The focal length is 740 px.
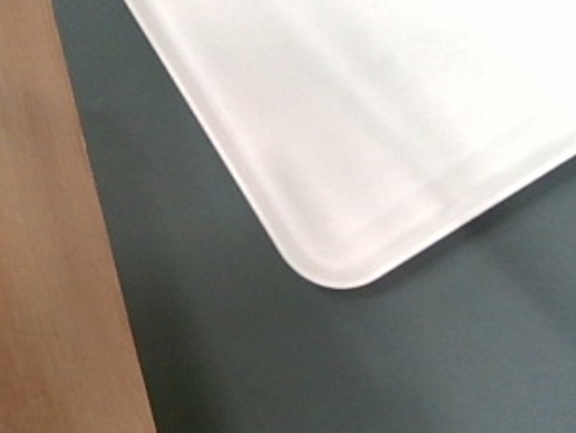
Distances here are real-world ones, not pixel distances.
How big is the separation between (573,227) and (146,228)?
0.22 m

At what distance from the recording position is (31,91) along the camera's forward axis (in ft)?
0.67

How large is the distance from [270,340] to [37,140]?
21.7 cm

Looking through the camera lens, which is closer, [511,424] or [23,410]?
[23,410]

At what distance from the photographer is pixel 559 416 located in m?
0.34

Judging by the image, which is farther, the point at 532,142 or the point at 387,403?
the point at 387,403

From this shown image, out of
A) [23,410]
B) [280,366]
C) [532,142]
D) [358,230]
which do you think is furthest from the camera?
[280,366]

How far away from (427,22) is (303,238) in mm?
115

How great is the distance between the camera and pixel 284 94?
36.8cm

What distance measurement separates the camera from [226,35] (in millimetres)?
377

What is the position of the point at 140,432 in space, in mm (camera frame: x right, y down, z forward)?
(-42, 62, 205)

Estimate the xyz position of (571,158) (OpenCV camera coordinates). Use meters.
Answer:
(0.117, -0.024, 0.323)

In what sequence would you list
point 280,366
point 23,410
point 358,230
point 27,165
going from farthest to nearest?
1. point 280,366
2. point 358,230
3. point 27,165
4. point 23,410

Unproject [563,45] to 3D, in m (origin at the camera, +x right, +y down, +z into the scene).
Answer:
(0.111, -0.069, 0.319)

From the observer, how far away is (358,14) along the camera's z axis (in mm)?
350

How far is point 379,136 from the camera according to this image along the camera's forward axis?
352 millimetres

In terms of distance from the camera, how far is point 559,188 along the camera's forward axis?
0.33 meters

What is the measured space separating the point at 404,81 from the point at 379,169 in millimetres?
41

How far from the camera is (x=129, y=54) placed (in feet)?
1.33

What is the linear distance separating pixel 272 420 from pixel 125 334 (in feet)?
0.66

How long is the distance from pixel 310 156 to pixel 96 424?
0.20 metres

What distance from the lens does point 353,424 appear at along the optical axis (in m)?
0.38

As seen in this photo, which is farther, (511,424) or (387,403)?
(387,403)
